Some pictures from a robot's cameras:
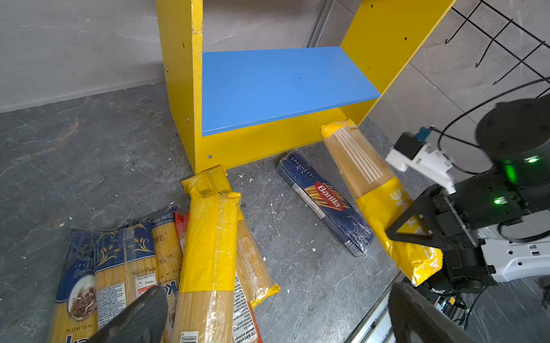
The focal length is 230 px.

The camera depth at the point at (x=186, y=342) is 12 inches.
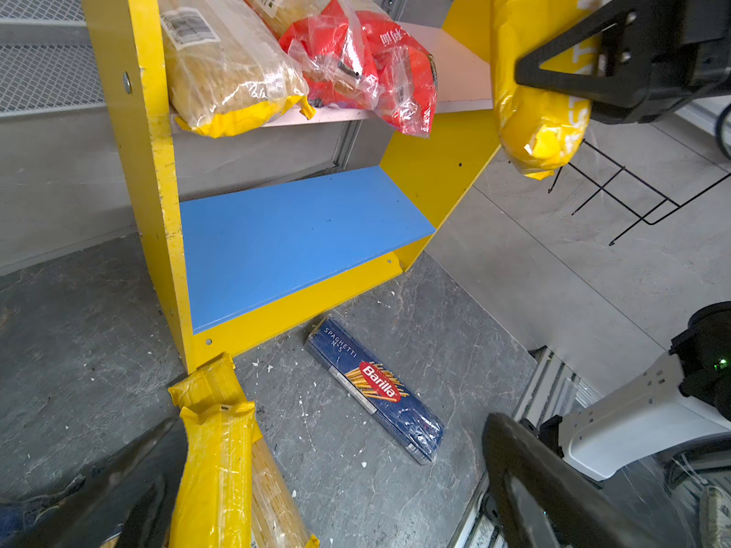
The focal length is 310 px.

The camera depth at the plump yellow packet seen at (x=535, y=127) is 9 inches.
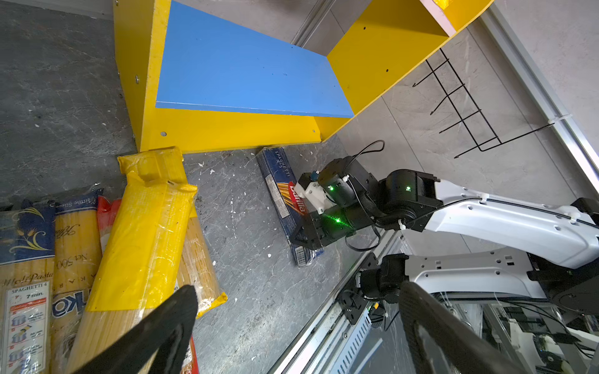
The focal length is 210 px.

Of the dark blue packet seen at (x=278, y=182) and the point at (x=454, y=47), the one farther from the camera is the point at (x=454, y=47).
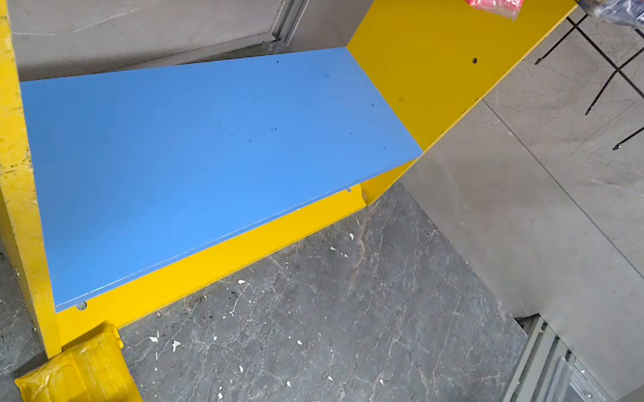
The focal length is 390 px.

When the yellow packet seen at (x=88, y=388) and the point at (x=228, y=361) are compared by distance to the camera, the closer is the yellow packet seen at (x=88, y=388).
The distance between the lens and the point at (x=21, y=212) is 6 inches.
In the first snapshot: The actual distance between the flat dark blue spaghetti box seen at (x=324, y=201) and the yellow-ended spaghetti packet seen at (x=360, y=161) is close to 6 inches.
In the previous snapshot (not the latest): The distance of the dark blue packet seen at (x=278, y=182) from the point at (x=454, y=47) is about 23 inches.
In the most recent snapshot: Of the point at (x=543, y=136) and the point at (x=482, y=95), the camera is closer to the point at (x=482, y=95).
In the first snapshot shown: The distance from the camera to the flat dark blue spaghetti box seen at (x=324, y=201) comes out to 20 inches.
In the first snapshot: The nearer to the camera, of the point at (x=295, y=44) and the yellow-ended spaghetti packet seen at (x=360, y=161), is the yellow-ended spaghetti packet seen at (x=360, y=161).
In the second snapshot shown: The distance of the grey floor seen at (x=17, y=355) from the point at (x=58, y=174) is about 10 inches.
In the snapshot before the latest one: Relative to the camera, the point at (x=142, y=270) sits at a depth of 10 inches.
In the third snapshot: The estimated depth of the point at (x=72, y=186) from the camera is 12 inches.
